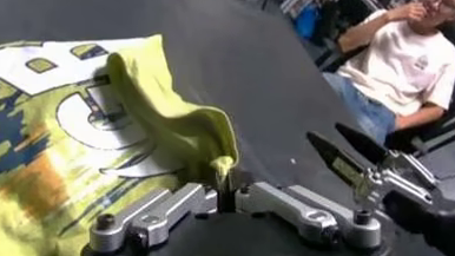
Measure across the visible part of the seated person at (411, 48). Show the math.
Physical span ≈ 44.5 cm
Edge pixels: (388, 9), (447, 110)
Span in the image = √((447 − 388)² + (110 − 9)²) = 117 px
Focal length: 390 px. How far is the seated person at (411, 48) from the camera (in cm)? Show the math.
Distance = focal length × physical span ÷ span in the image = 390 × 44.5 ÷ 117 = 148.3 cm
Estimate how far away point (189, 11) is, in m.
0.569
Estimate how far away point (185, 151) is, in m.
0.299
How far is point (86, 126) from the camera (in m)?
0.280
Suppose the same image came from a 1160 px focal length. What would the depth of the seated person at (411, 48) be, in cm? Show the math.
Distance = focal length × physical span ÷ span in the image = 1160 × 44.5 ÷ 117 = 441.2 cm
